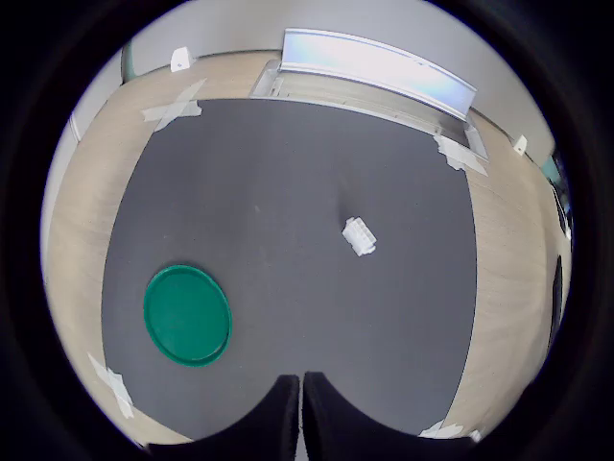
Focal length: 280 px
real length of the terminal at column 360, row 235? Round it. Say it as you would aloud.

three centimetres

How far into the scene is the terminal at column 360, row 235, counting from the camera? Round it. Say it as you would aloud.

twenty centimetres

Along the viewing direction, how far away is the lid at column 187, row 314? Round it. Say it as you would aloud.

nineteen centimetres

